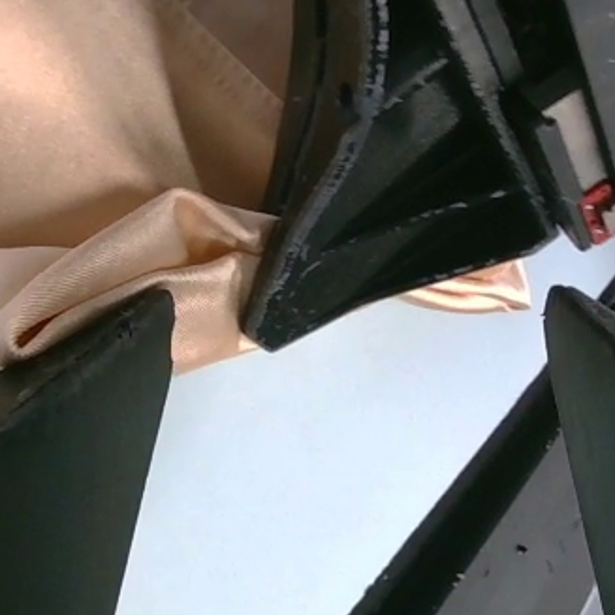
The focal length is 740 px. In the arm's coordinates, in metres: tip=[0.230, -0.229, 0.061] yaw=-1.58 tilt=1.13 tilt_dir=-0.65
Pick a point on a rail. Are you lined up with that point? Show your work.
Rail: pixel (510, 514)
Spot straight below the gripper: (224, 286)
Offset right in the picture: about 0.182 m
Offset up in the picture: about -0.132 m
Picture right, in the arm's axes = (cos(yaw), sin(yaw)) = (cos(-1.58), sin(-1.58)) = (-0.009, -1.000)
Picture up, in the arm's axes = (-sin(yaw), cos(yaw)) = (1.000, -0.009)
Move = offset right * picture right + offset up * picture up = 0.182 * (-0.009, -1.000) + (-0.132) * (1.000, -0.009) = (-0.134, -0.181) m
Target = tip + move = (0.230, -0.229) + (-0.134, -0.181) = (0.096, -0.410) m
Distance to move = sqrt((-0.134)^2 + (-0.181)^2) = 0.225 m
Lined up (within 0.02 m)? 0.225 >= 0.02, so no
